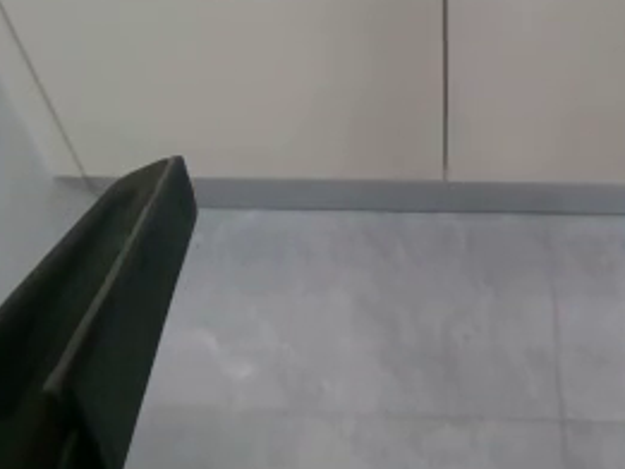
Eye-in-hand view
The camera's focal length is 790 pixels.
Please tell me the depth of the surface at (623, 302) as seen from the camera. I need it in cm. Looks like 88.7cm.
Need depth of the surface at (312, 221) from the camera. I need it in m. Its depth is about 1.022m.
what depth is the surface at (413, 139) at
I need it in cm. That's 83.7cm.
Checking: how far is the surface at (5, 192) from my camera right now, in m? It's 0.863m away.
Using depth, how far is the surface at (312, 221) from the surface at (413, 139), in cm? The distance is about 23.0cm.
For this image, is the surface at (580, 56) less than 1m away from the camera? Yes.
